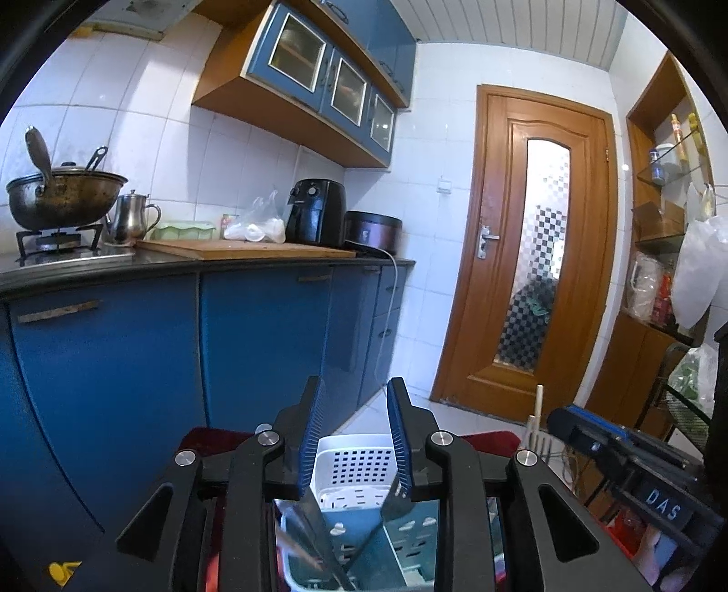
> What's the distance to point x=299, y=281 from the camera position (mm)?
Around 741 mm.
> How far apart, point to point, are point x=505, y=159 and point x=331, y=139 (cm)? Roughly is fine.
Somewhere around 93 cm.
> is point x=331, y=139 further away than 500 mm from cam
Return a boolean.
true
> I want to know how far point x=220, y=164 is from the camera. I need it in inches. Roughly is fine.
I'd estimate 35 in.
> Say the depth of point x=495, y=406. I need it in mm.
The camera is 1433 mm from point x=495, y=406.
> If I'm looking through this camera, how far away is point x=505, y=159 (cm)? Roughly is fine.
It's 121 cm away.
